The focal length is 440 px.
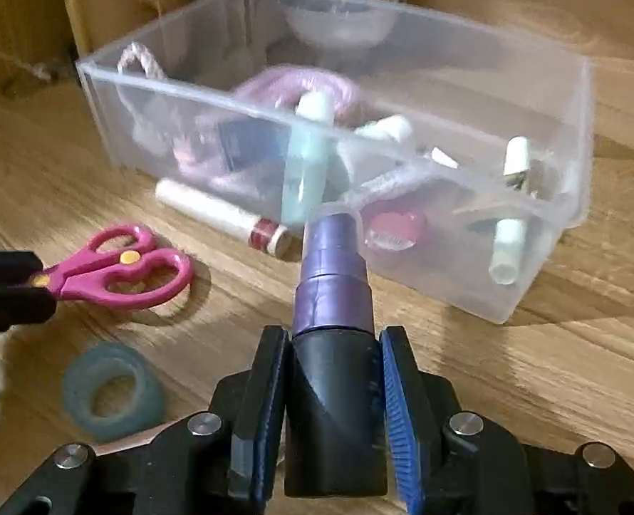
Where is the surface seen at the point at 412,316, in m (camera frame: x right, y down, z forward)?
(0.042, 0.026, 0.189)

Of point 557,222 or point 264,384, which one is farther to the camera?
point 557,222

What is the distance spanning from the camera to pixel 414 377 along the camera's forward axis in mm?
97

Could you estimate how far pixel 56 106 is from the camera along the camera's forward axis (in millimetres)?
333

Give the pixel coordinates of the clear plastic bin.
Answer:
(466, 265)

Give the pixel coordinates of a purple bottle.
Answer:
(330, 273)

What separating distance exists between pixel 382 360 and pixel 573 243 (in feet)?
0.53

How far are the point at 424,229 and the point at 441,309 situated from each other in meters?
0.04

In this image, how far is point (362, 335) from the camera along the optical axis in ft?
0.37

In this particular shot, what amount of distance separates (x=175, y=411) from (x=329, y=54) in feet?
0.88

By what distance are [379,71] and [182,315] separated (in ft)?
0.71

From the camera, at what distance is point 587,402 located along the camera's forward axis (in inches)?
6.09

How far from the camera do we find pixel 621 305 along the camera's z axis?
184 mm

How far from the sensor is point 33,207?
245 mm

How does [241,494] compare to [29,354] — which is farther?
[29,354]

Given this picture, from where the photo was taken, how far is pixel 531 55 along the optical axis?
0.22m

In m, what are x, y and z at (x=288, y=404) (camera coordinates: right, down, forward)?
(-0.007, 0.036, 0.103)

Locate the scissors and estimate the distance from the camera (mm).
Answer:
[117,268], 192 mm

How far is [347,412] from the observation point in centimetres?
9.7

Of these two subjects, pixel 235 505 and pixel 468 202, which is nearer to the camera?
pixel 235 505
